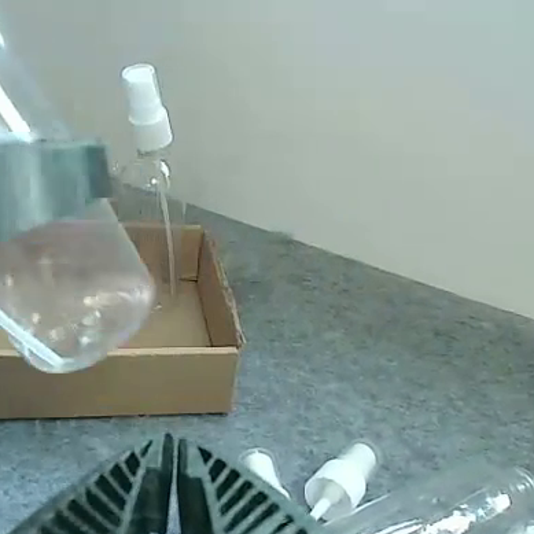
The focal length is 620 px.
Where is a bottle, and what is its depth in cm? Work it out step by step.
Location: (146, 202)
Opposite edges: (127, 67), (167, 304)
Apparent size = sqrt((167 - 127)^2 + (304 - 67)^2) = 240 px
Physical size ≈ 15.1 cm
Distance from the camera = focal length * physical size / apparent size = 620 * 15.1 / 240 = 39.0 cm
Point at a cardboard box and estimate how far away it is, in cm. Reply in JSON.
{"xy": [176, 367], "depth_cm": 30.3}
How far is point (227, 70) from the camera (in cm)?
49.6
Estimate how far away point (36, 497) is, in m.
0.270
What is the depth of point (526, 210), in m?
0.416
